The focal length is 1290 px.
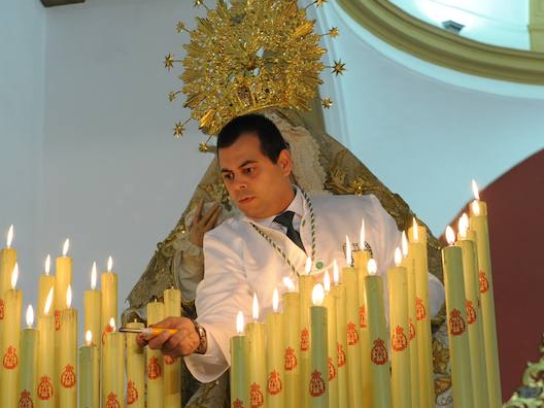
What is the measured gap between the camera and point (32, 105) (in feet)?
18.9

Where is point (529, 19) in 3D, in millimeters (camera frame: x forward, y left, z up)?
(8385, -1647, 1186)

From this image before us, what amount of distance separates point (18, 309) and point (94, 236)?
3032mm

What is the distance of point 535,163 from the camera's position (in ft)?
26.4

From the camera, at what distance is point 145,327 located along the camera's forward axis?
2.60m

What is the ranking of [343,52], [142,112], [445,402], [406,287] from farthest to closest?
[343,52], [142,112], [445,402], [406,287]

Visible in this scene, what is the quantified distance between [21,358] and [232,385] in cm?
42

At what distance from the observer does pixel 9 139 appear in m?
5.50

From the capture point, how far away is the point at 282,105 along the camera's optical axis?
11.9 ft

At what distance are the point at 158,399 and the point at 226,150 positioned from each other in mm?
883

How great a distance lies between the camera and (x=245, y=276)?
331 cm

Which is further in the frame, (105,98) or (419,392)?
(105,98)

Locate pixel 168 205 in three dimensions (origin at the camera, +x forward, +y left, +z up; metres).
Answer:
(5.59, 0.45, -0.01)

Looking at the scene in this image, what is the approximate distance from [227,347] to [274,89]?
0.97 metres

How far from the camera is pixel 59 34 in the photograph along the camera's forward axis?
5977mm

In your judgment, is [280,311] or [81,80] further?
[81,80]

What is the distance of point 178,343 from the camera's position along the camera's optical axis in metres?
2.64

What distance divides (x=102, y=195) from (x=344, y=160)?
2084 mm

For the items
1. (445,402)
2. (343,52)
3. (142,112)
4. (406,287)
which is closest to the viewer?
(406,287)

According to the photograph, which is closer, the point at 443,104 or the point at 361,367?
the point at 361,367

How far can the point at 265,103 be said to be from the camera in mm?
3599

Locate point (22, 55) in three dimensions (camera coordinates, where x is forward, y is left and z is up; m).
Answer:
(5.71, 1.11, 0.66)

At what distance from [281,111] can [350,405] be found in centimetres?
138
